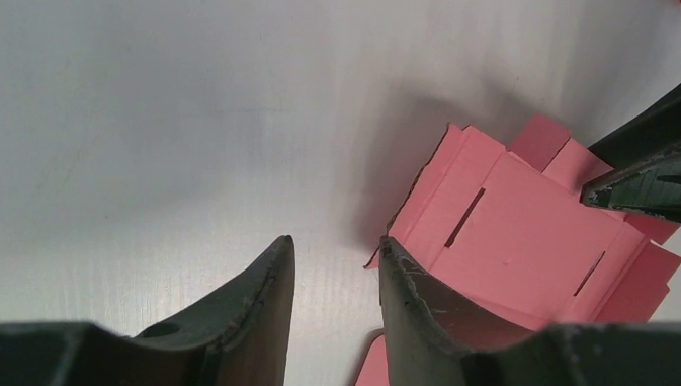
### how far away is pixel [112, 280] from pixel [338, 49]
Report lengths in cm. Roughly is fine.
about 13cm

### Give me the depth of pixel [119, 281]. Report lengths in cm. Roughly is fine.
about 16cm

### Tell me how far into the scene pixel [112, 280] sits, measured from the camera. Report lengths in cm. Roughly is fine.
about 16cm

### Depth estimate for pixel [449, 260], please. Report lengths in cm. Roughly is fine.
about 22cm

